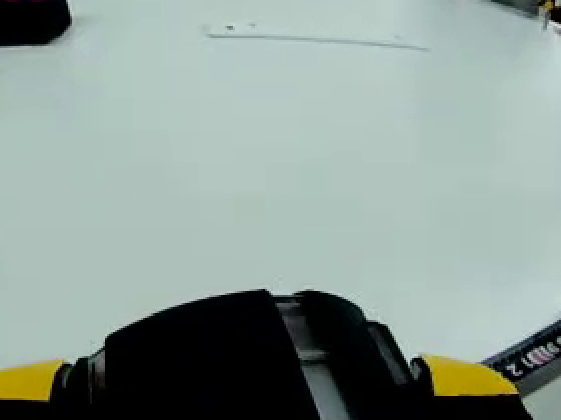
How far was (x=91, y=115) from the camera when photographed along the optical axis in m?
0.278

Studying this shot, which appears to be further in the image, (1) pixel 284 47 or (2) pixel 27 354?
(1) pixel 284 47

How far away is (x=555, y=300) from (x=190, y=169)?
236 millimetres

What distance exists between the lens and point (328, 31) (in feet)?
1.668

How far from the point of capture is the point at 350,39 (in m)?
0.499

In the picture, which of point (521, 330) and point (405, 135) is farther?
point (405, 135)

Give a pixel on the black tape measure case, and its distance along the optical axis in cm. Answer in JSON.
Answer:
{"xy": [234, 414], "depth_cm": 6.8}

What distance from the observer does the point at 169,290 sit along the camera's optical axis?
0.603 ft

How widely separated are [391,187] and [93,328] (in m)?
0.195

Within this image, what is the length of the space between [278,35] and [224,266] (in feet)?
1.148

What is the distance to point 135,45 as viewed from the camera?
0.386m

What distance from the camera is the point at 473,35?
68.3 cm

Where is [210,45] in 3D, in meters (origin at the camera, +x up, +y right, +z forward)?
(0.169, -0.072, 0.410)

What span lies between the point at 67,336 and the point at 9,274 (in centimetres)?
4.7

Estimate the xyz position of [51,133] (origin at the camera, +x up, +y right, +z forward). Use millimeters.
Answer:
(49, -154, 254)

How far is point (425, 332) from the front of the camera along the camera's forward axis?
0.614 ft

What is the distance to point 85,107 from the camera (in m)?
0.285
